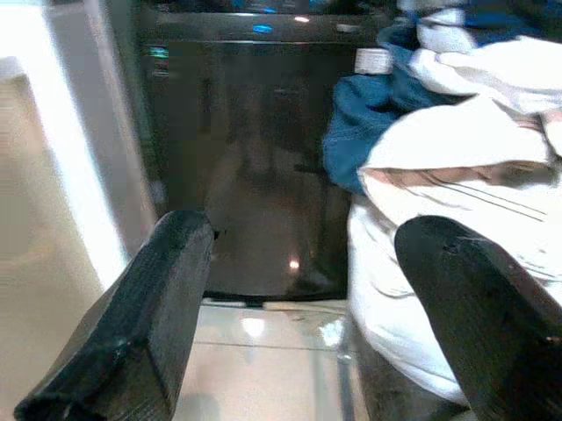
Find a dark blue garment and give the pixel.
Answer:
(369, 122)

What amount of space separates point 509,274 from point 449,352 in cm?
2.5

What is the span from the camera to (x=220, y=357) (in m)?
0.88

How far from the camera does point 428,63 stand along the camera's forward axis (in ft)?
0.95

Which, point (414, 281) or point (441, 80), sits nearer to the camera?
point (414, 281)

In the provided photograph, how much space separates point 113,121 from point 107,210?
17.8 cm

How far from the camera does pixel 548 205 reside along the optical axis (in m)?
0.25

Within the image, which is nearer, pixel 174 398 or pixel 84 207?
pixel 174 398

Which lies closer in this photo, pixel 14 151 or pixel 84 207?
pixel 14 151

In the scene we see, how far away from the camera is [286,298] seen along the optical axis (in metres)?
0.98

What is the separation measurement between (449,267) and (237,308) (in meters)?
0.95

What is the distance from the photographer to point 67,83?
57.2cm

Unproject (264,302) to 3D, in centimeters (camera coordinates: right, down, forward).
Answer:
(-4.5, 26.4, 97.7)

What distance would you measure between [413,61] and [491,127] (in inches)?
3.58

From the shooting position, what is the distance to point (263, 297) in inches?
38.61

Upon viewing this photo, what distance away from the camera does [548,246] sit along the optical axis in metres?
0.25

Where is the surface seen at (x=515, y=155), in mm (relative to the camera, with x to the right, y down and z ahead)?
(163, -35, 246)

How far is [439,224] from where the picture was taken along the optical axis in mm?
93
